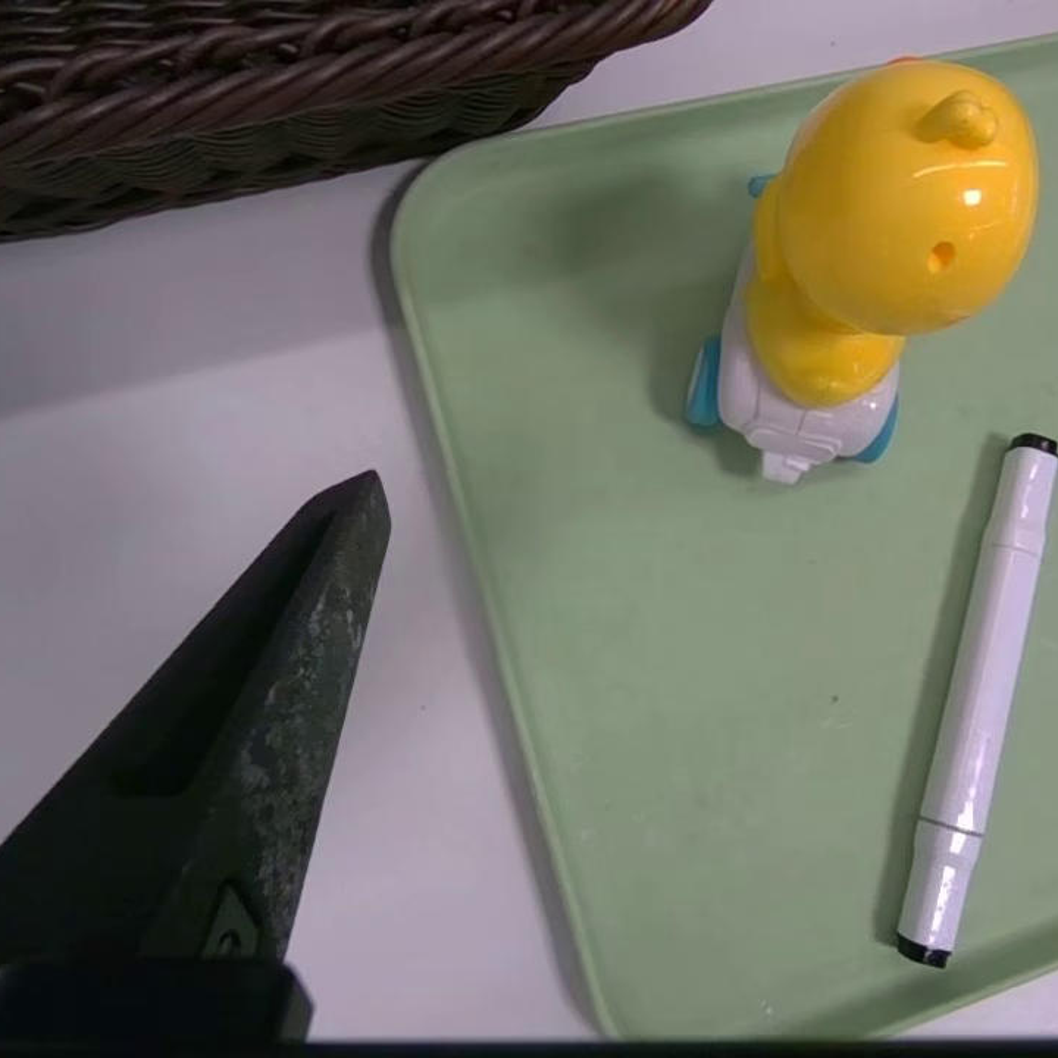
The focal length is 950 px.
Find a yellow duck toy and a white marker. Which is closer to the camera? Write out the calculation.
Yellow duck toy: pixel (895, 207), depth ≈ 17.8 cm
White marker: pixel (961, 783), depth ≈ 25.9 cm
Compare the depths: 17.8 < 25.9
Closer to the camera: yellow duck toy
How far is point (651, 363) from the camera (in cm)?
28.2
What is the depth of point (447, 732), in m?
0.26
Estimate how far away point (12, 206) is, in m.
0.23
